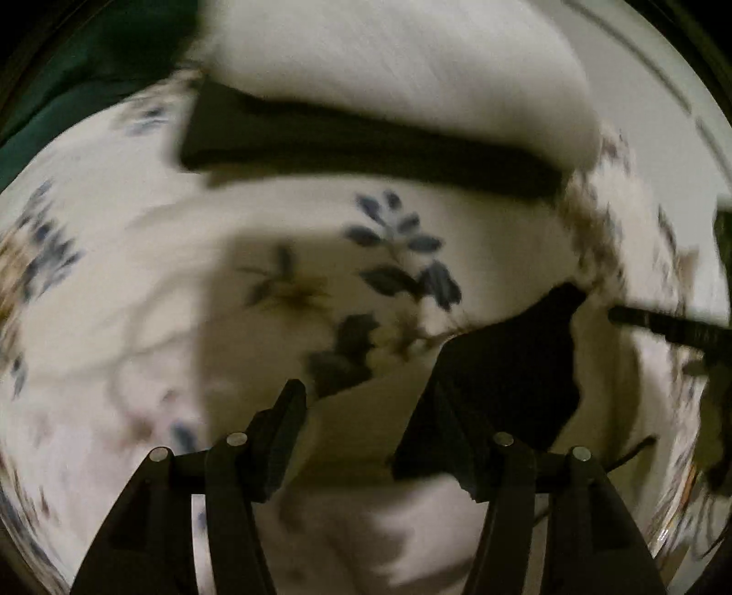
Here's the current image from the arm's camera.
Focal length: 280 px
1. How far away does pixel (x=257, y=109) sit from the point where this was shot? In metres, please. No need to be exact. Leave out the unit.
0.11
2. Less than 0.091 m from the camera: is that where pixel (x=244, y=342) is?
no
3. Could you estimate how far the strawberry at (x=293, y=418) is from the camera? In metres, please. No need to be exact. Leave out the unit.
strawberry not visible
